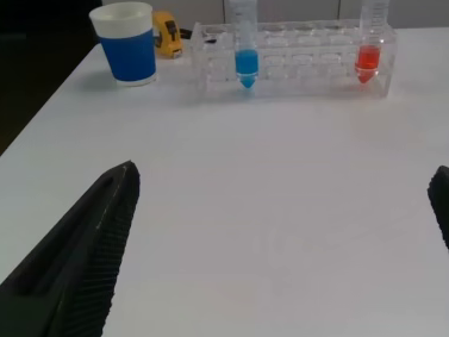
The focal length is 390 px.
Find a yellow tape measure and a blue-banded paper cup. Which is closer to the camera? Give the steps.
Yellow tape measure: at (168, 47), depth: about 58.6 cm
Blue-banded paper cup: at (120, 19), depth: about 45.9 cm
Depths: 45.9 < 58.6
Closer to the camera: blue-banded paper cup
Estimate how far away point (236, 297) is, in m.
0.258
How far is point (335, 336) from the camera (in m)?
0.234
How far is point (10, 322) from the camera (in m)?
0.064
